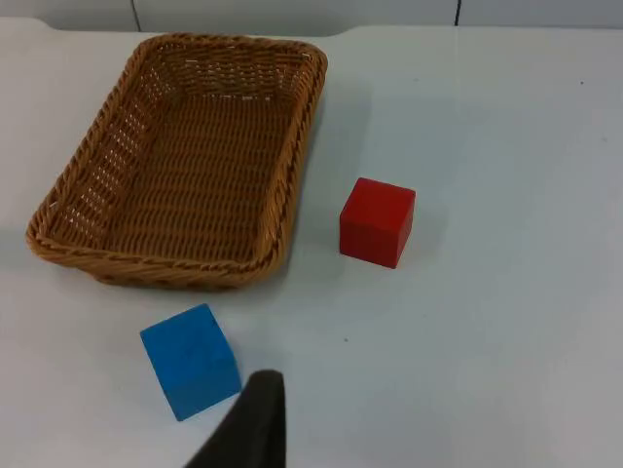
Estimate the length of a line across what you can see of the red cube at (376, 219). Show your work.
Real size ≈ 6.6 cm
Opposite edges: (364, 261), (387, 183)
Size in pixels = √((387 - 364)² + (261 - 183)²) = 81 px
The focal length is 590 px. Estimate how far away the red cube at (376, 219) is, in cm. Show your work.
Distance from the camera = focal length × real size / size in pixels = 590 × 6.6 / 81 = 48.1 cm
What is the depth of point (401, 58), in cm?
67.8
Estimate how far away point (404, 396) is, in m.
0.415
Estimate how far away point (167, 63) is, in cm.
60.2
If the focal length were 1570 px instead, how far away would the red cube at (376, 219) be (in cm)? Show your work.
Distance from the camera = focal length × real size / size in pixels = 1570 × 6.6 / 81 = 127.9 cm
